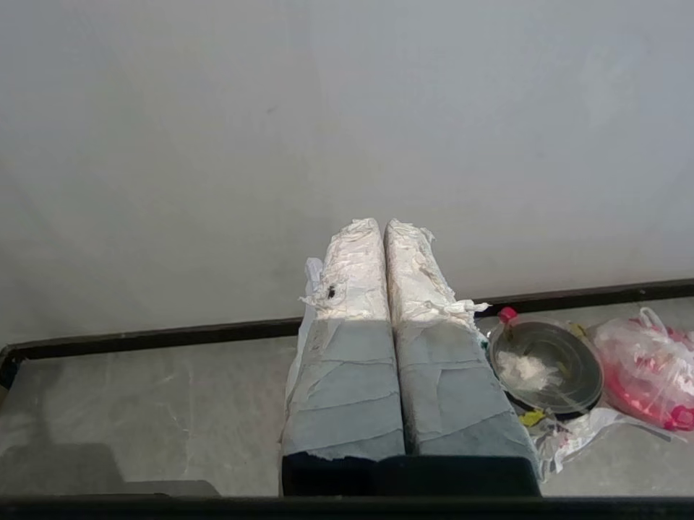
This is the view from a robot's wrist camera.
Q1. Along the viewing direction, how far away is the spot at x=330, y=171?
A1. 645mm

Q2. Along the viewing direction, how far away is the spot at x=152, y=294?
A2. 811mm

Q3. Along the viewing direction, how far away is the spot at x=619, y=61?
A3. 560mm

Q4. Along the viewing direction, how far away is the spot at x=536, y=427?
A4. 672mm

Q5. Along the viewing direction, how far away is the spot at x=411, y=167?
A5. 650mm

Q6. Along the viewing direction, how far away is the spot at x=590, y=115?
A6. 613mm

